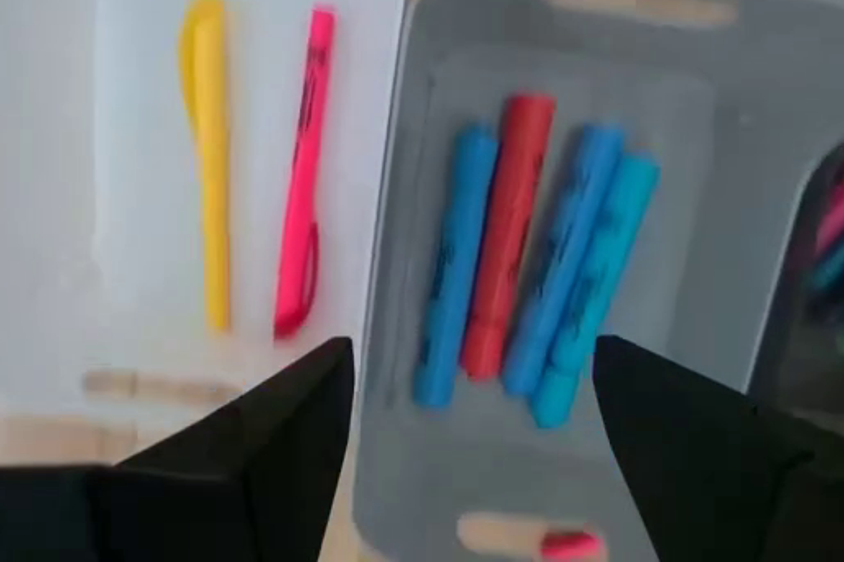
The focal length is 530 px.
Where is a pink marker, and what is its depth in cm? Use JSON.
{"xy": [304, 167], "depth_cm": 21.8}
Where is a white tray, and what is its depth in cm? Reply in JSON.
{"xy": [82, 218], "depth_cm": 22.7}
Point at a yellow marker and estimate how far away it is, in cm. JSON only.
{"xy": [205, 153], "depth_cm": 21.6}
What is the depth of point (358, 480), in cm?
18.6
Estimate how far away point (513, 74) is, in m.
0.215
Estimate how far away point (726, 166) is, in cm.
21.1
